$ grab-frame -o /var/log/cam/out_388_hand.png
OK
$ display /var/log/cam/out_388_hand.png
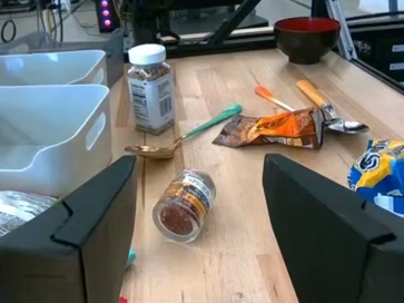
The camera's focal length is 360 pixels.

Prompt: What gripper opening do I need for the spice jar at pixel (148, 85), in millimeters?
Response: 54 mm

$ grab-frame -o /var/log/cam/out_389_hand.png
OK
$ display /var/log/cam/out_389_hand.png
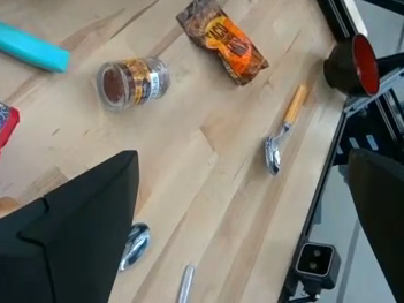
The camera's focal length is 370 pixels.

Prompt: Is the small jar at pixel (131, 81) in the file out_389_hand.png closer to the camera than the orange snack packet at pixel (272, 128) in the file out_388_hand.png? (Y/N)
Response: Y

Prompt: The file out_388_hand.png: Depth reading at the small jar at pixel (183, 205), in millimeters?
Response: 282 mm

